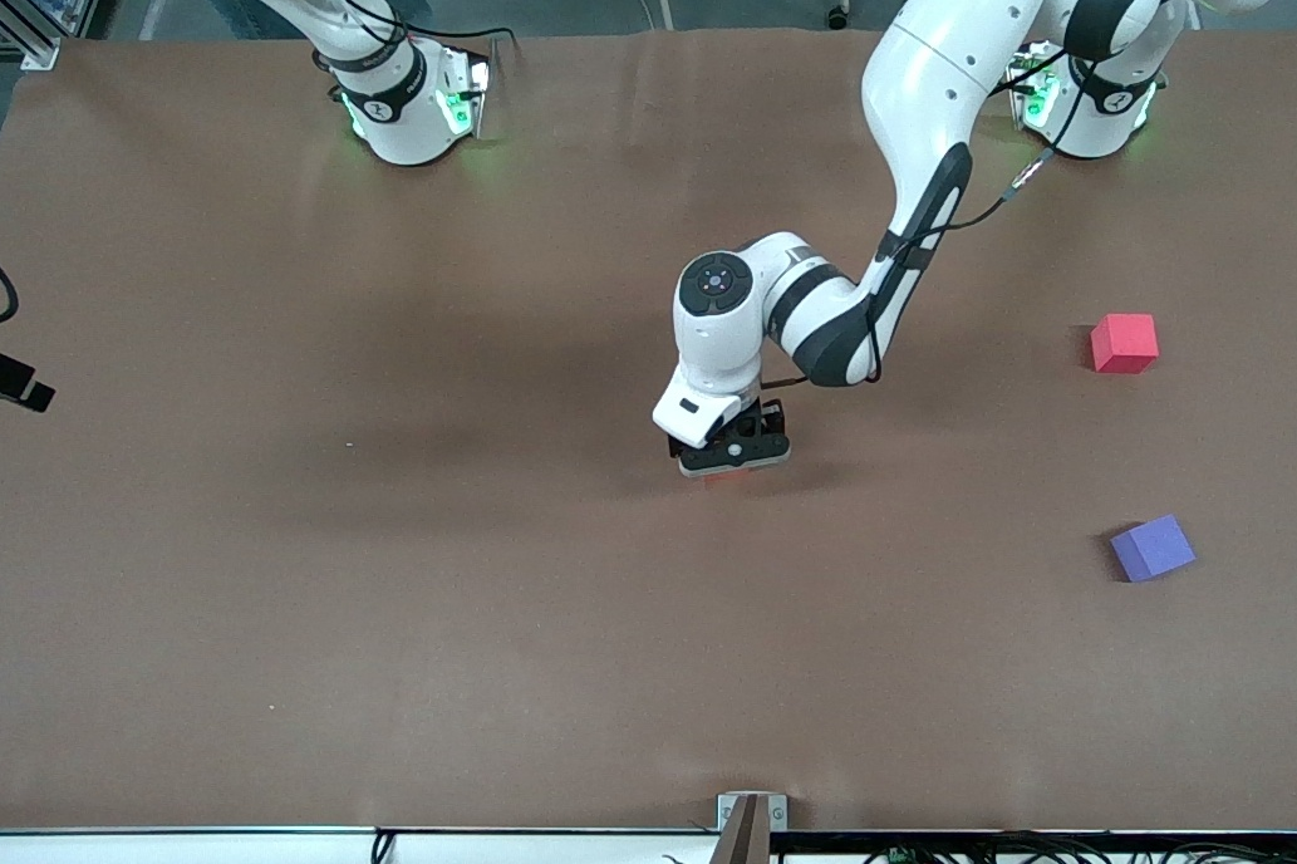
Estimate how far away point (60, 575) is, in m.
1.069
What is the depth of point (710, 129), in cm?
129.7
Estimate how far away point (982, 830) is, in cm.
95.7
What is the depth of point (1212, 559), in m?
1.058
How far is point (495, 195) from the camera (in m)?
1.279
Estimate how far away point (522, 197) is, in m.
1.272
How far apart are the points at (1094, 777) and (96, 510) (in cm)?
131.4
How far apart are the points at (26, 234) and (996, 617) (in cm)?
151.7
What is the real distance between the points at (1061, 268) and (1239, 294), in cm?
25.5
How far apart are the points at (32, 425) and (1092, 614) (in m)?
1.446
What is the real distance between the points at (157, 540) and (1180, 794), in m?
1.314
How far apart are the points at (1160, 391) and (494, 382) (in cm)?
92.7
